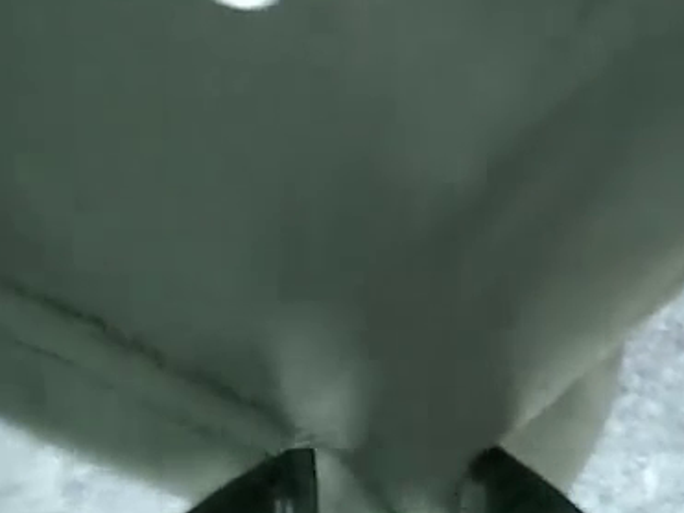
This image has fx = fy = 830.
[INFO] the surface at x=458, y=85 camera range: 11.6 centimetres.
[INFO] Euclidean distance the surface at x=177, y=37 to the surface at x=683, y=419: 11.2 centimetres.
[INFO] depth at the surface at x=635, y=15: 11.7 centimetres.
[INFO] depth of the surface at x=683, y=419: 15.4 centimetres.
